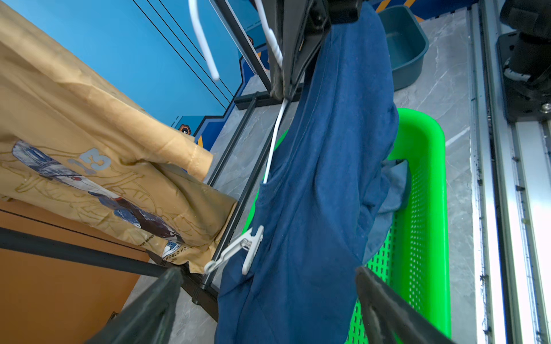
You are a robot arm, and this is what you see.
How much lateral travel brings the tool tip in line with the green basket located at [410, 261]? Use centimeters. It comes to 19.1 centimeters right.
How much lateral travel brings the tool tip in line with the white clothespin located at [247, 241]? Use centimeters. It comes to 2.2 centimeters left.
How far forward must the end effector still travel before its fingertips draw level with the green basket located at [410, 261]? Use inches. Approximately 4.6 inches.
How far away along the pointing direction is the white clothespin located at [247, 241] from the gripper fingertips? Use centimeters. 8.0 centimeters in the pointing direction.
